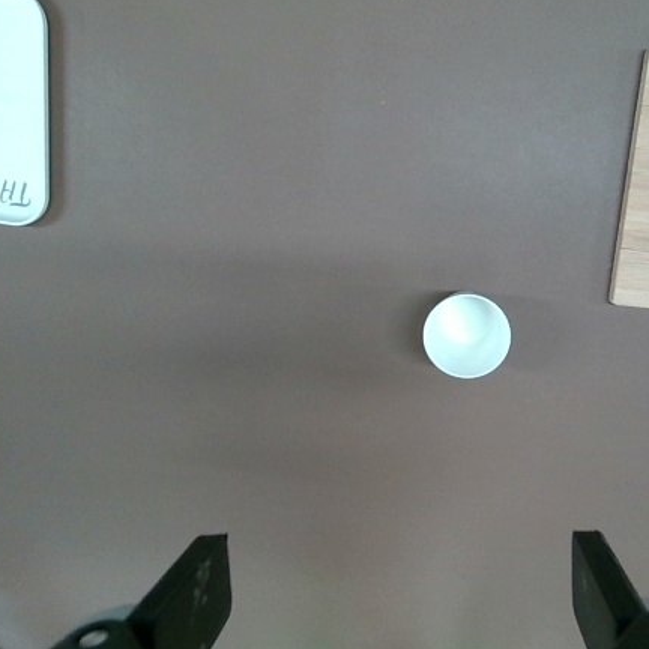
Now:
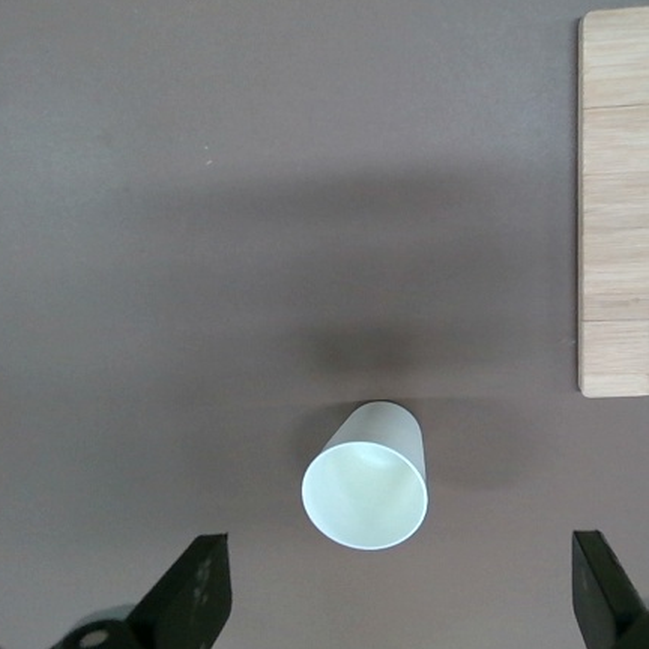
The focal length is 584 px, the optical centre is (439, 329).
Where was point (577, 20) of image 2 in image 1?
[644, 50]
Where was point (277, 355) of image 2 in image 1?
[401, 246]
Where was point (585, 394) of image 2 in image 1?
[614, 302]
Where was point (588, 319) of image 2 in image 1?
[624, 247]
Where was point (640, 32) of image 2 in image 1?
out of view
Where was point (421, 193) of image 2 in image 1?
[525, 145]
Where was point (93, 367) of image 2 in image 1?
[261, 238]
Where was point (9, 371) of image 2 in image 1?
[195, 233]
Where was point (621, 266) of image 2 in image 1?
out of view
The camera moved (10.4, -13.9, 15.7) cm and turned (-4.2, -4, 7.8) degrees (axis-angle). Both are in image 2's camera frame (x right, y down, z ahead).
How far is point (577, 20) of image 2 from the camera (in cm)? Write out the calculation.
In image 1: (644, 50)
Lens distortion: small
Corrected for the turn = (644, 50) rotated by (4.2, 4, -7.8) degrees = (655, -43)
Parallax in x = 655 − 577 = 78 px
Pixels from centre = 655 − 439 = 216 px
Depth = (focal length × move right − pixels from centre × move ahead) / parallax = (584 × 10.4 − 216 × 15.7) / 78 = (6073.6 − 3391.2) / 78 = 2682.4 / 78 = 34.4 cm
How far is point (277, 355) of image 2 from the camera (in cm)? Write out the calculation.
In image 1: (401, 246)
Lens distortion: small
Corrected for the turn = (401, 246) rotated by (4.2, 4, -7.8) degrees = (428, 205)
Parallax in x = 428 − 277 = 151 px
Pixels from centre = 428 − 439 = -11 px
Depth = (focal length × move right − pixels from centre × move ahead) / parallax = (584 × 10.4 − (-11) × 15.7) / 151 = (6073.6 − (-172.7)) / 151 = 6246.3 / 151 = 41.4 cm
